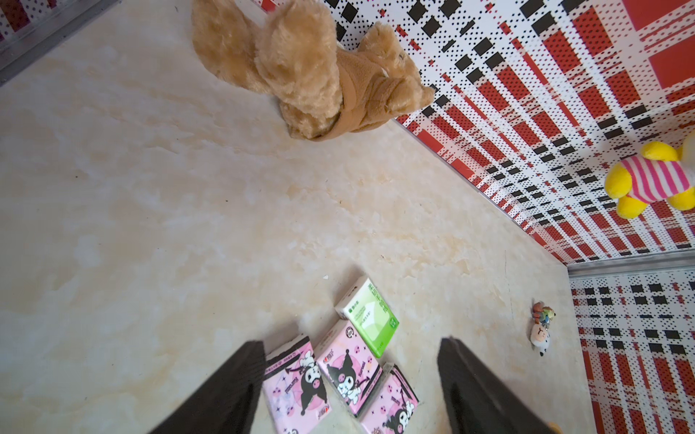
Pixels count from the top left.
Can you tell whether the pink pack near [348, 364] is broader than 10cm?
No
The pink pack near [348, 364] to the brown plush bear near [341, 91], how far? (in cm)
27.9cm
